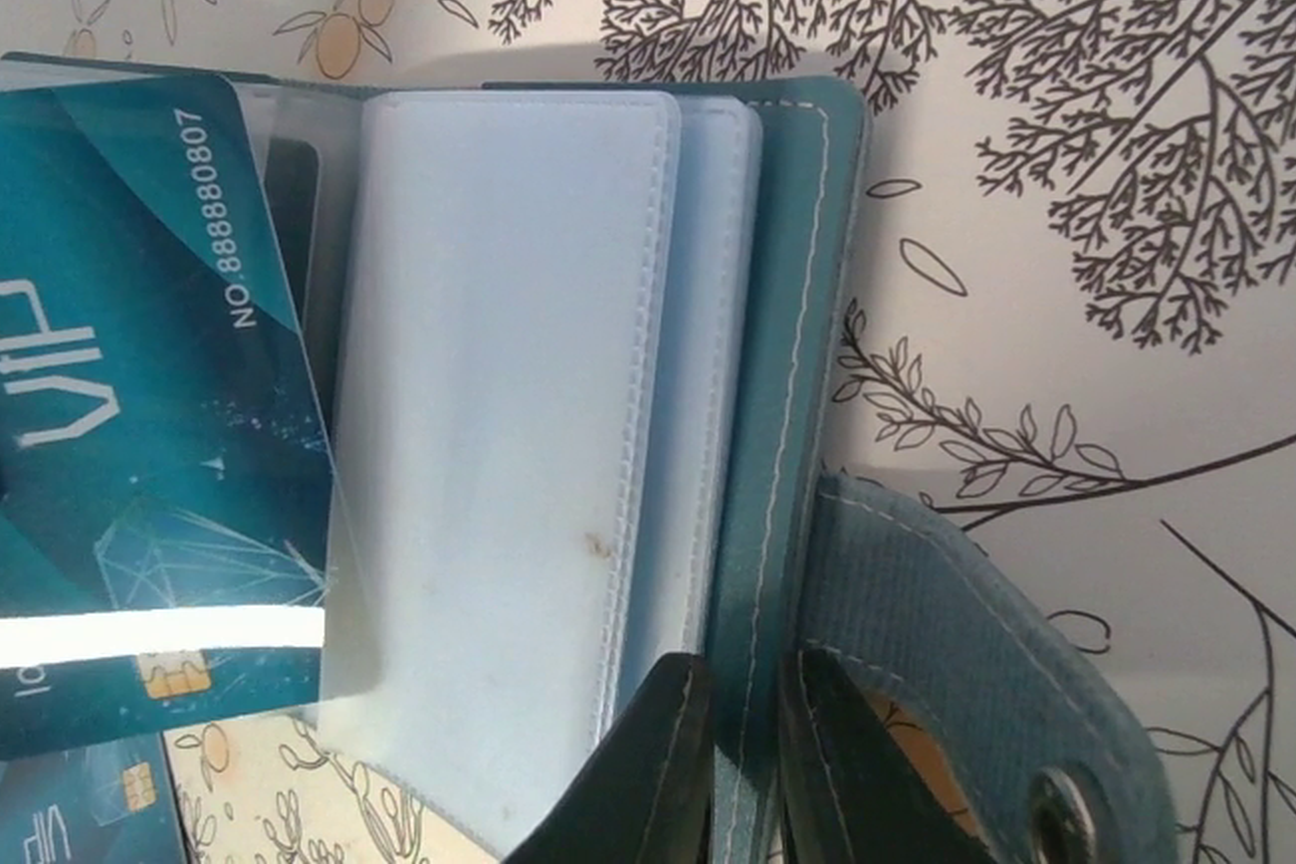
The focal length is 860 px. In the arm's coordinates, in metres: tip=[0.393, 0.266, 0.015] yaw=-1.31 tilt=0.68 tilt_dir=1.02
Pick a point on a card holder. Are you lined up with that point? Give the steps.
Card holder: pixel (510, 241)
Spot straight below the gripper: (757, 697)
Gap right in the image ~ -0.027 m
Gap up in the image ~ 0.053 m
Image right, in the arm's axes = (cos(yaw), sin(yaw)) = (cos(-1.31), sin(-1.31)) = (0.258, -0.966)
Image up, in the arm's axes = (-sin(yaw), cos(yaw)) = (0.966, 0.258)
Move = gap right * image right + gap up * image up = -0.027 * (0.258, -0.966) + 0.053 * (0.966, 0.258) = (0.044, 0.040) m
Goal = tip + move = (0.393, 0.266) + (0.044, 0.040) = (0.437, 0.306) m
Distance to move = sqrt(0.044**2 + 0.040**2) = 0.059 m
Lined up (within 0.02 m)? 0.059 >= 0.02, so no
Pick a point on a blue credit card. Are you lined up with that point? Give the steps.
Blue credit card: pixel (100, 345)
Spot straight below the gripper: (757, 697)
Gap right in the image ~ -0.075 m
Gap up in the image ~ 0.041 m
Image right, in the arm's axes = (cos(yaw), sin(yaw)) = (cos(-1.31), sin(-1.31)) = (0.258, -0.966)
Image up, in the arm's axes = (-sin(yaw), cos(yaw)) = (0.966, 0.258)
Move = gap right * image right + gap up * image up = -0.075 * (0.258, -0.966) + 0.041 * (0.966, 0.258) = (0.020, 0.083) m
Goal = tip + move = (0.393, 0.266) + (0.020, 0.083) = (0.413, 0.349) m
Distance to move = sqrt(0.020**2 + 0.083**2) = 0.085 m
Lined up (within 0.02 m)? 0.085 >= 0.02, so no
